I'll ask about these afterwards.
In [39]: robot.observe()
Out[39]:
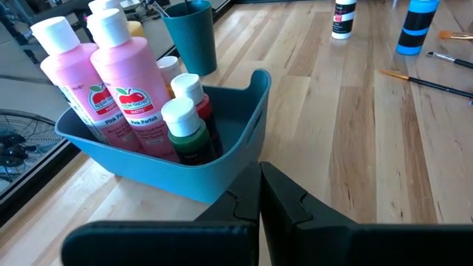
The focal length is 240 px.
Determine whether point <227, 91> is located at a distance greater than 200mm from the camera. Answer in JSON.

{"result": true}

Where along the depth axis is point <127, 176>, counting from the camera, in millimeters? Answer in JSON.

{"result_mm": 266}

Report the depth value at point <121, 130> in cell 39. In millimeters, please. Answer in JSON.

{"result_mm": 248}

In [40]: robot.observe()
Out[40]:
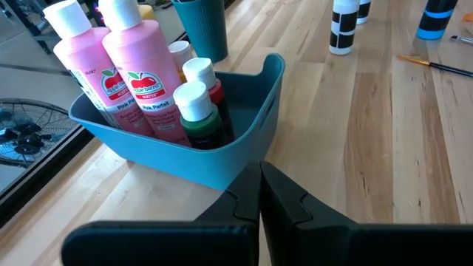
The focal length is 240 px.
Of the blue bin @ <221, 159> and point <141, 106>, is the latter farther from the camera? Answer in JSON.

{"result": true}

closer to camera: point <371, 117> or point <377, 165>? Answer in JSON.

{"result": "point <377, 165>"}

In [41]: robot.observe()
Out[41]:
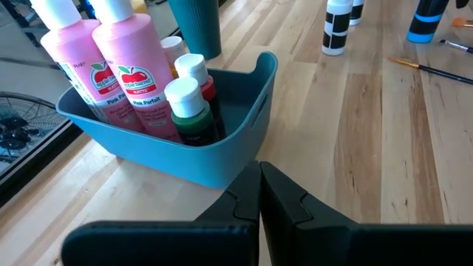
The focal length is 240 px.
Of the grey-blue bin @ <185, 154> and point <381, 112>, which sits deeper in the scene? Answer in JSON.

{"result": "point <381, 112>"}

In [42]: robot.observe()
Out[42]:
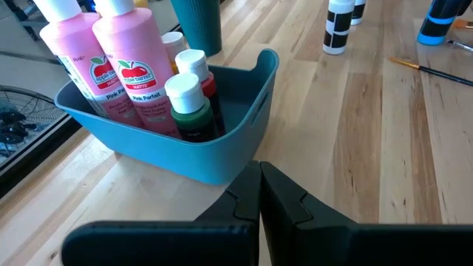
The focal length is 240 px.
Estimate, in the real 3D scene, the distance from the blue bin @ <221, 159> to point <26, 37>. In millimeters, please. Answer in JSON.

{"result_mm": 4438}

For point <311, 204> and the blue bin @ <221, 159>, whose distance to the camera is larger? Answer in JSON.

{"result": "blue bin @ <221, 159>"}

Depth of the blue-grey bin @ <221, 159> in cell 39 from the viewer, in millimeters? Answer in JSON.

{"result_mm": 173}

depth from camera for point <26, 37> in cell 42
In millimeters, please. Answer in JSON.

{"result_mm": 3267}

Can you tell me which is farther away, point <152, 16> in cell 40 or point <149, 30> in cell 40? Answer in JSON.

{"result": "point <152, 16> in cell 40"}

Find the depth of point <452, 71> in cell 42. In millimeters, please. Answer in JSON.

{"result_mm": 306}

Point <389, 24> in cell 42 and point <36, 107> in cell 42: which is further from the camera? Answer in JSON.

{"result": "point <36, 107> in cell 42"}

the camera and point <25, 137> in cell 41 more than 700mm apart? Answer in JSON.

{"result": true}

